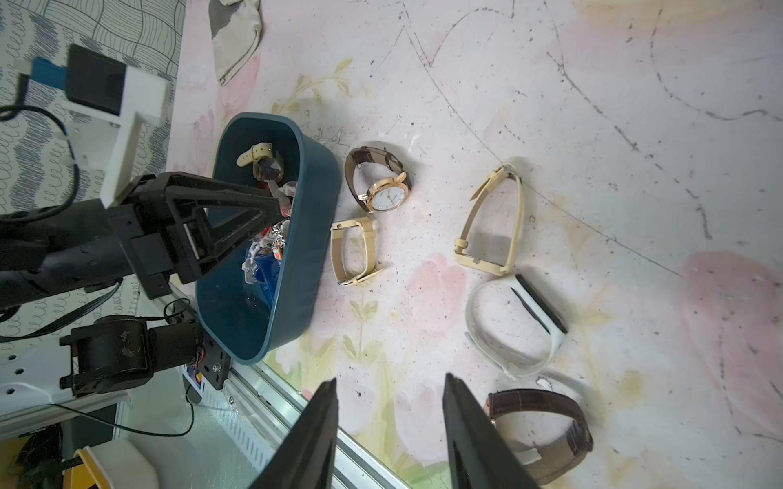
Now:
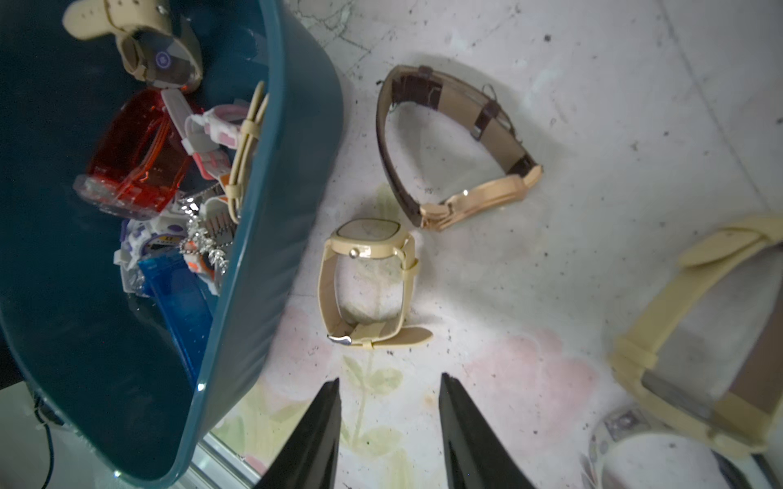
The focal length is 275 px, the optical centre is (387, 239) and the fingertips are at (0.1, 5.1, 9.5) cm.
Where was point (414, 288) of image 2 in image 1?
[377, 248]
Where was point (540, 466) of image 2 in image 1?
[452, 339]
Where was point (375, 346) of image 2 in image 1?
[359, 281]
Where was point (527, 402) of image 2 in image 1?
[438, 299]
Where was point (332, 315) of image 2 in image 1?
[341, 273]
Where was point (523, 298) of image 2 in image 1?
[425, 240]
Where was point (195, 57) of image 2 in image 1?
[281, 166]
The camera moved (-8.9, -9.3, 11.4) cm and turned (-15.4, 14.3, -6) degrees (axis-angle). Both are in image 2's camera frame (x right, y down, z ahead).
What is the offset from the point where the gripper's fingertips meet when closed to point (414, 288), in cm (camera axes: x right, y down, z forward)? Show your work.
Same point in image 1: (377, 248)
Lens distortion: small
Corrected for the turn = (377, 248) rotated by (15.4, -14.3, 6) degrees = (308, 166)
Shift in y = 166 - 288 = -122 px
Pixels from centre = 166 - 239 = -73 px
Depth = (focal length * move down - pixels from centre * move ahead) / shift = (275 * (-9.3) - (-73) * 11.4) / (-122) = (-2557.5 - (-832.2)) / (-122) = -1725.3 / (-122) = 14.1 cm
Right of the camera = (x - centre x) * depth / focal length = (414 - 387) * 14.1 / 275 = 1.4 cm
Down from the camera = (y - centre y) * depth / focal length = (288 - 239) * 14.1 / 275 = 2.5 cm
Offset = (right, down, depth) - fingertips = (1.4, 2.5, 14.1) - (0.1, 5.1, 9.5) = (1.3, -2.6, 4.6) cm
Would the fingertips close on that exact spot? no
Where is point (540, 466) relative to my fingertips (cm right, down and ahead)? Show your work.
Same point in image 1: (452, 339)
Lens distortion: small
Corrected for the turn = (452, 339) rotated by (15.4, -14.3, 6) degrees = (374, 262)
Shift in y = 262 - 466 = -204 px
Pixels from centre = 262 - 239 = 23 px
Depth = (focal length * move down - pixels from centre * move ahead) / shift = (275 * (-9.3) - 23 * 11.4) / (-204) = (-2557.5 - 262.2) / (-204) = -2819.7 / (-204) = 13.8 cm
Right of the camera ~ 7.7 cm
Down from the camera ~ 10.7 cm
Offset = (right, down, depth) - fingertips = (7.7, 10.7, 13.8) - (0.1, 5.1, 9.5) = (7.6, 5.6, 4.3) cm
Would the fingertips close on that exact spot? no
